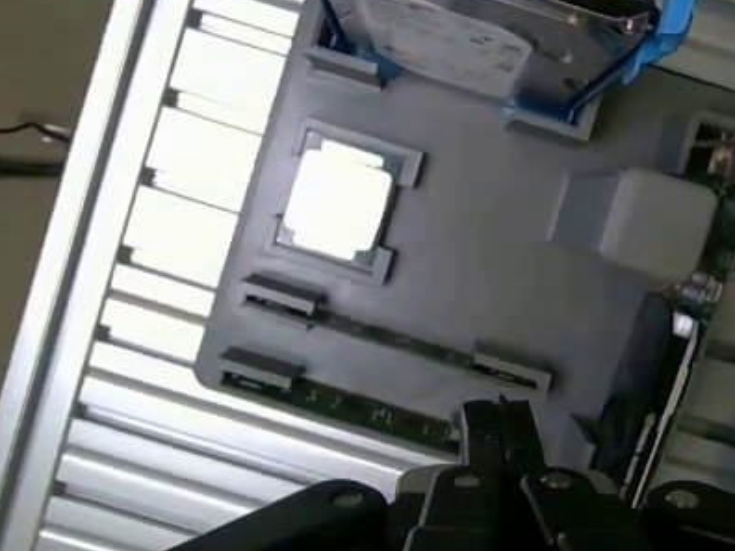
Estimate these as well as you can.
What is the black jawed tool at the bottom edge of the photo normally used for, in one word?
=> Gripping
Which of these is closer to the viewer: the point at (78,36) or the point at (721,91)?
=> The point at (721,91).
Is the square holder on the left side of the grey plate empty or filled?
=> Filled
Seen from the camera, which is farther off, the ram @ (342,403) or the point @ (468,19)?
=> The ram.
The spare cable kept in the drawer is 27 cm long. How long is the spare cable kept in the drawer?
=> 27 cm
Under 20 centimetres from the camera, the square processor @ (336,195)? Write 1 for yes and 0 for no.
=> 0
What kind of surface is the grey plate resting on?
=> It is resting on a ribbed, silvery metal surface.
